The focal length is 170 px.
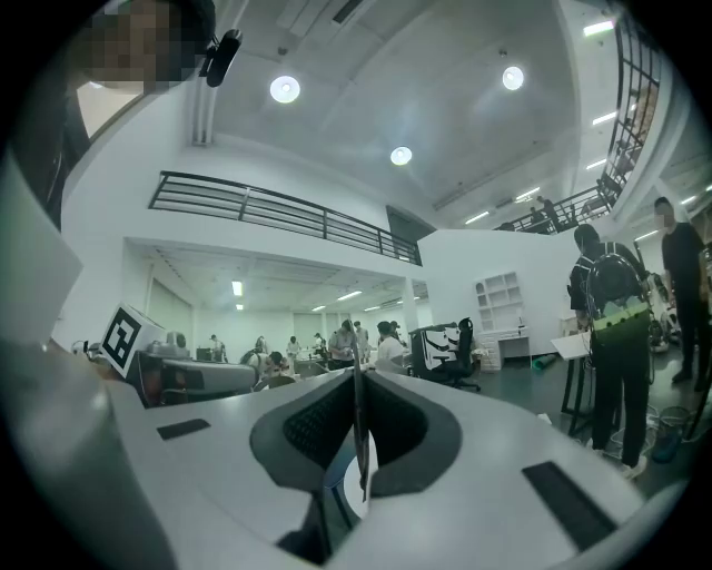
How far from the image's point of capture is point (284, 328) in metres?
7.21

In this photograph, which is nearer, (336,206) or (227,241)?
(227,241)

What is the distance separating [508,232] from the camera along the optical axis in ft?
10.71

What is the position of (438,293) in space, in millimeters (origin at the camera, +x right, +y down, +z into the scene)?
(2398, 110, 4738)

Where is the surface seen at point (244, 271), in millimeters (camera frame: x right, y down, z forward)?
(-2640, -430, 3445)

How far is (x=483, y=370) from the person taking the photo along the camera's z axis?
3.07 m

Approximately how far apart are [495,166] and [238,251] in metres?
8.79

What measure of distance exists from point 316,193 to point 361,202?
1510 mm

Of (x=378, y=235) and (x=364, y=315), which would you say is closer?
(x=378, y=235)

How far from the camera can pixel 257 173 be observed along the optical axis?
2.99m

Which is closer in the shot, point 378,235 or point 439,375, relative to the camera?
point 439,375

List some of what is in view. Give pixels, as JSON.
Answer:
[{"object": "thin dark strip", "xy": [356, 435]}]

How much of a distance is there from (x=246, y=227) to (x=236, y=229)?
16.8 cm

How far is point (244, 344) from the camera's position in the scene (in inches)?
240.74

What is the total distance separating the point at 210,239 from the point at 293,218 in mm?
1663

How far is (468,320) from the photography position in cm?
239.2

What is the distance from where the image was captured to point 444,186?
19.875ft

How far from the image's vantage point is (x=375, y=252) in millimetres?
4377
